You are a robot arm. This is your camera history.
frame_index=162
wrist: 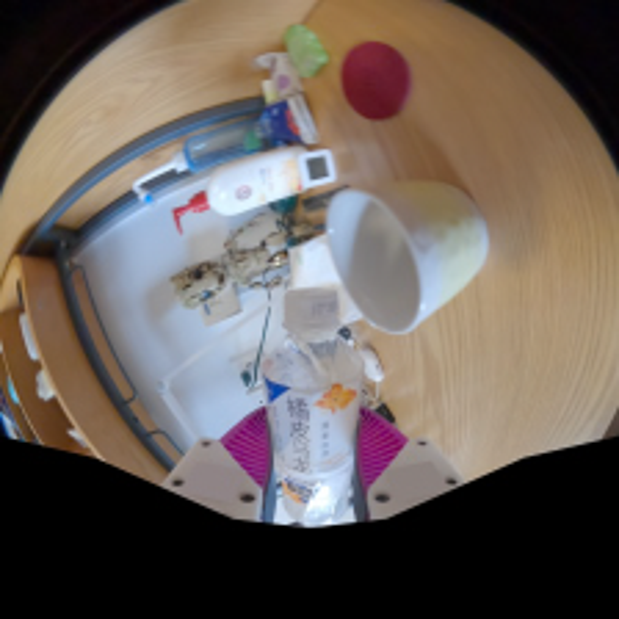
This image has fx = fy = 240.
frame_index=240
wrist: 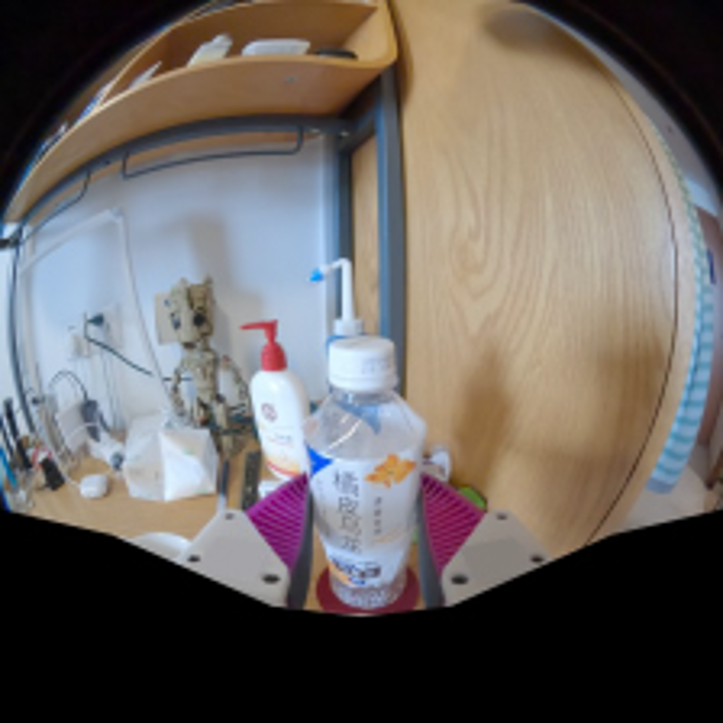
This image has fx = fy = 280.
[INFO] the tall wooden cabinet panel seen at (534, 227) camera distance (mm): 167
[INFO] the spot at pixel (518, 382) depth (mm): 210
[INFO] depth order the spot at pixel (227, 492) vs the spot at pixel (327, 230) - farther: spot at pixel (327, 230)
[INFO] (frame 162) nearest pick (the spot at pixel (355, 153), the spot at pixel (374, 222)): spot at pixel (374, 222)
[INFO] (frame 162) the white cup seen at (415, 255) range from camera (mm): 96
